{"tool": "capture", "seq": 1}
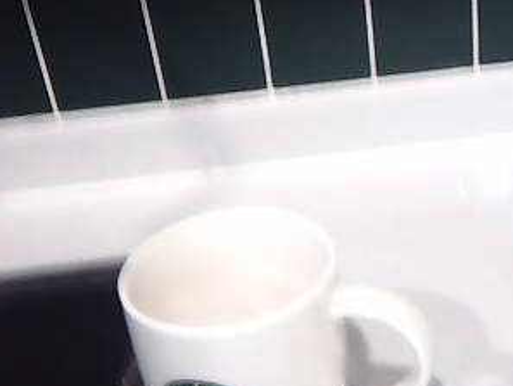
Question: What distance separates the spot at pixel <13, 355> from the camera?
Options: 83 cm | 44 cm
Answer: 44 cm

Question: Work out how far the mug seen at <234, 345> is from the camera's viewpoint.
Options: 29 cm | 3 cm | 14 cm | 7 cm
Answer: 29 cm

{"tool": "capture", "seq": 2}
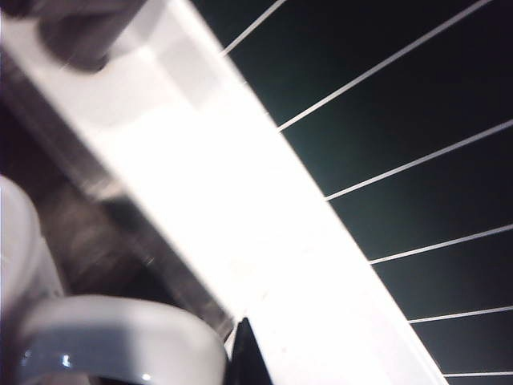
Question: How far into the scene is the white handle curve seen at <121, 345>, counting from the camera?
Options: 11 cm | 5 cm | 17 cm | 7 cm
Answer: 7 cm

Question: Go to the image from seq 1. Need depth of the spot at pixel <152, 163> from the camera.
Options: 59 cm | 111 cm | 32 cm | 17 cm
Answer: 59 cm

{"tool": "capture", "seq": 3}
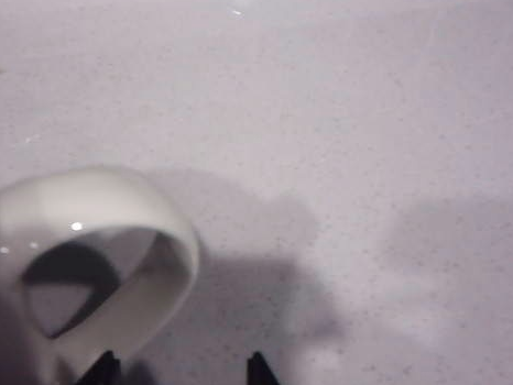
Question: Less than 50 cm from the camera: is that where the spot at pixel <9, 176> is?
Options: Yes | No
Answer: Yes

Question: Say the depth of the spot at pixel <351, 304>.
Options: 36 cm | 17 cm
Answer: 17 cm

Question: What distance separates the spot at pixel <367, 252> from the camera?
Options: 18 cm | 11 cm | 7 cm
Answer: 18 cm

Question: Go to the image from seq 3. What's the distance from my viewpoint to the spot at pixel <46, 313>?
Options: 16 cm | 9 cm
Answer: 16 cm

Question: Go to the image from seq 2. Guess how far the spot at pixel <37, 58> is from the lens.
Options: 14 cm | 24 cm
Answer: 24 cm

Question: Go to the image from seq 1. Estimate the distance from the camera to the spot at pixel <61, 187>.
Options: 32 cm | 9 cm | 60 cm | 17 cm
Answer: 60 cm

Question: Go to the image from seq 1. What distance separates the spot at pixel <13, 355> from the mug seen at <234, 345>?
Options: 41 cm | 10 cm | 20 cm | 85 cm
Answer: 20 cm

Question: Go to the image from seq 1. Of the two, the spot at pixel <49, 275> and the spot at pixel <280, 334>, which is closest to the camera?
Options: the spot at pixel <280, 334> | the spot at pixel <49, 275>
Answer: the spot at pixel <280, 334>

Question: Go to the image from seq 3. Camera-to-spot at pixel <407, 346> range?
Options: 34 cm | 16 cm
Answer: 16 cm

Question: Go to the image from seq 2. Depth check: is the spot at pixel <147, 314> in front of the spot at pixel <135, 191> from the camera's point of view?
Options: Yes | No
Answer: Yes

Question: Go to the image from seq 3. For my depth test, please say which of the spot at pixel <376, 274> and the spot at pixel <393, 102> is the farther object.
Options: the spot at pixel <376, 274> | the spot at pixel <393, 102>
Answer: the spot at pixel <393, 102>

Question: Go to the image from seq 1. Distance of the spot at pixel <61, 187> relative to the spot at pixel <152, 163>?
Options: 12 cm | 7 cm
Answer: 7 cm

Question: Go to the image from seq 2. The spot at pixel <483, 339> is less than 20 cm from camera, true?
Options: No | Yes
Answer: No

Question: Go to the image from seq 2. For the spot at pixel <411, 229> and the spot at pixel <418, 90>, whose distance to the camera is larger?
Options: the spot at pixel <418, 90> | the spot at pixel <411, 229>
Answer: the spot at pixel <411, 229>

